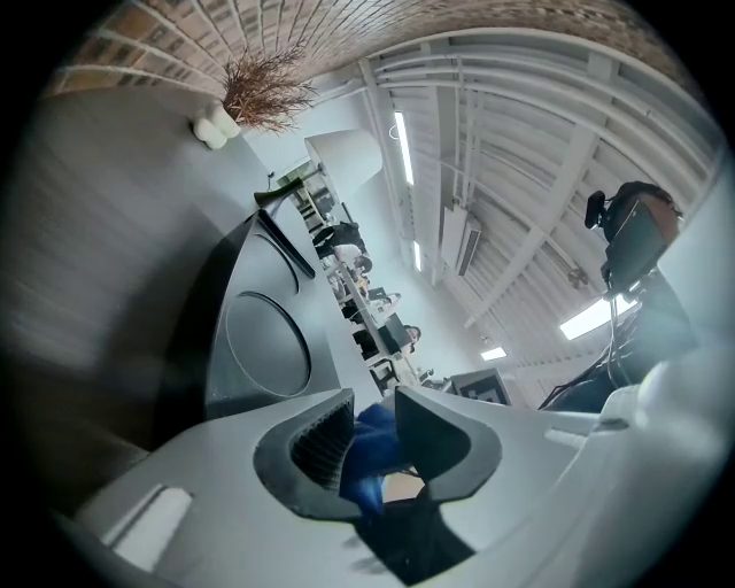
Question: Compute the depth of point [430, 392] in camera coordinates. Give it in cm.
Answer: It's roughly 9.6 cm from the lens.

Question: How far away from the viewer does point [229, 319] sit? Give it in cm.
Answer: Around 8.8 cm.

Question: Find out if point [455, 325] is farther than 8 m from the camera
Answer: no

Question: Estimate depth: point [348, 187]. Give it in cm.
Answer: Maybe 44.5 cm.

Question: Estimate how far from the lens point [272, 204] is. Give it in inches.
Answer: Somewhere near 16.9 in.

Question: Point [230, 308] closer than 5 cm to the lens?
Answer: no

